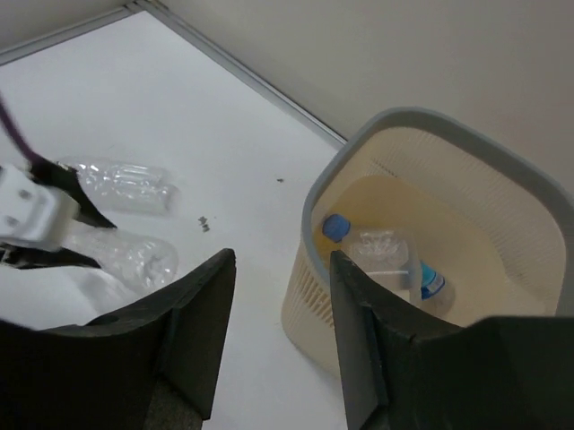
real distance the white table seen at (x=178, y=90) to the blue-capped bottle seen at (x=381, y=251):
0.589m.
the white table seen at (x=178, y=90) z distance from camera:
0.749m.
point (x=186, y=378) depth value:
0.084m.
